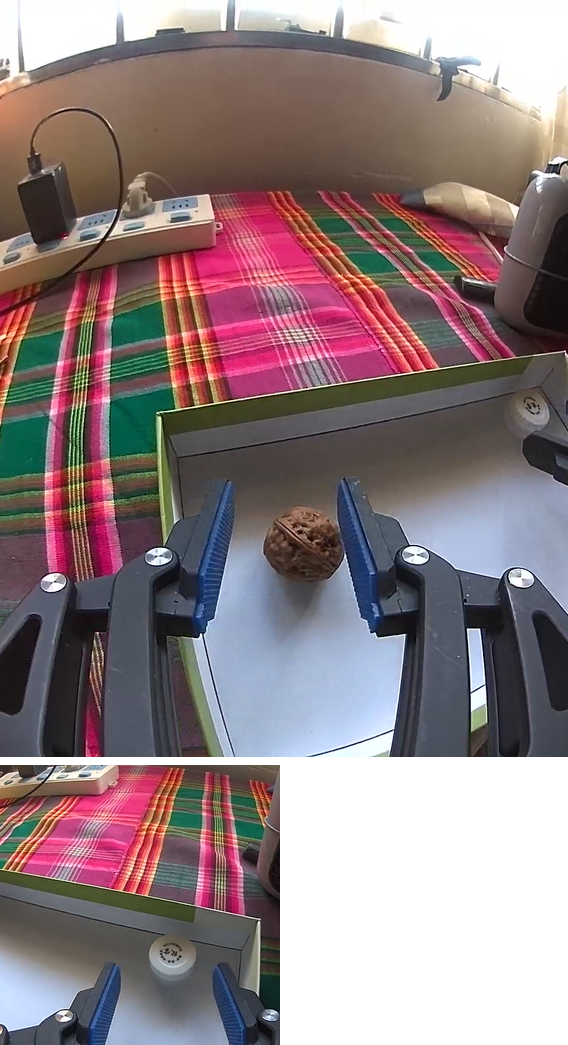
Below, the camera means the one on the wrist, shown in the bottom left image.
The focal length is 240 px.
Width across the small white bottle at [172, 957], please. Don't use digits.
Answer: twenty-six millimetres
